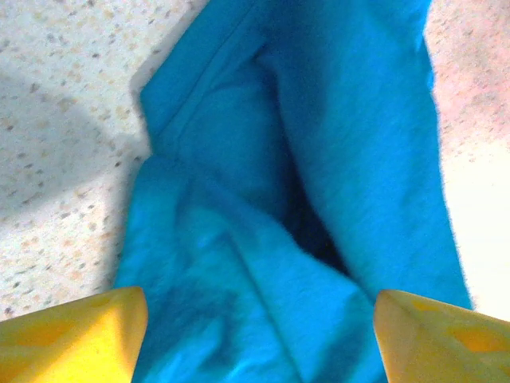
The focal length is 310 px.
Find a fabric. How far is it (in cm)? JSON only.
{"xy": [288, 201], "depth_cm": 16.3}
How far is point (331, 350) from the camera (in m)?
0.129
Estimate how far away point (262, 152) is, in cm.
15.5
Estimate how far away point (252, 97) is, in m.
0.150
